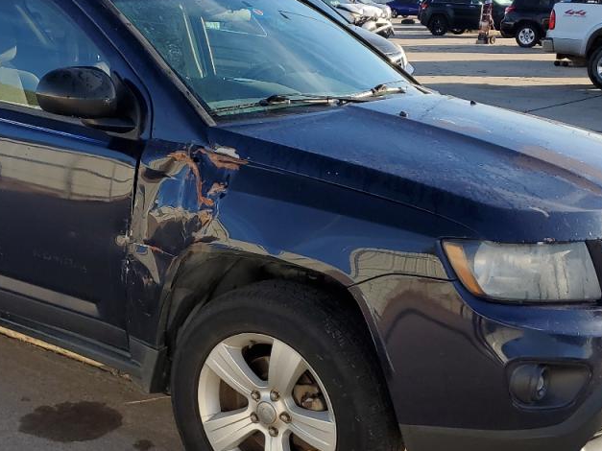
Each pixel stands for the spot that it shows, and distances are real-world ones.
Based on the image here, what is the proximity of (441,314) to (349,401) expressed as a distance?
39 cm

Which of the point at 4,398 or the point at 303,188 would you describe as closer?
the point at 303,188

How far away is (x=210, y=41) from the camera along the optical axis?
373 cm

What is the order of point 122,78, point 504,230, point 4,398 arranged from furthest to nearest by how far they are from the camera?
point 4,398, point 122,78, point 504,230

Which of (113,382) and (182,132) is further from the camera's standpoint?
(113,382)

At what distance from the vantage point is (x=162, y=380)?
11.0ft

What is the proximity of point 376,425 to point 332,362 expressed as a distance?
229 millimetres

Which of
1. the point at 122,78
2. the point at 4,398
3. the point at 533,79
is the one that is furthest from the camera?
the point at 533,79

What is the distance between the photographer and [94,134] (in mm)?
3346

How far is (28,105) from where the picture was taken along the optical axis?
140 inches

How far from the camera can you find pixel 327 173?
9.57 feet

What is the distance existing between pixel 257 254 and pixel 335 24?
200 cm

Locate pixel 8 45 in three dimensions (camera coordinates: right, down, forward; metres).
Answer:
(-1.16, -0.72, 3.69)

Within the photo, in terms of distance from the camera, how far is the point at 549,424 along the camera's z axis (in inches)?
107

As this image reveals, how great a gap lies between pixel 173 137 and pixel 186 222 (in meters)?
0.30

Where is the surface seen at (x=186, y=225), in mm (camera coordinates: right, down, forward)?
(-375, 1, 3097)

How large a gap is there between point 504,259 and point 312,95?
4.10 feet

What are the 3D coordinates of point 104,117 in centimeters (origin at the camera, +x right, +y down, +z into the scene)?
(-68, -37, 323)

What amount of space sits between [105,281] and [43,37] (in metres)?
1.00

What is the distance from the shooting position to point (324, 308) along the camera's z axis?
2903 mm

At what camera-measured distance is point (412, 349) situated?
9.08ft

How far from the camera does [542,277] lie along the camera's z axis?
2758 millimetres

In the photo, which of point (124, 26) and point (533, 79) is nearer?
point (124, 26)
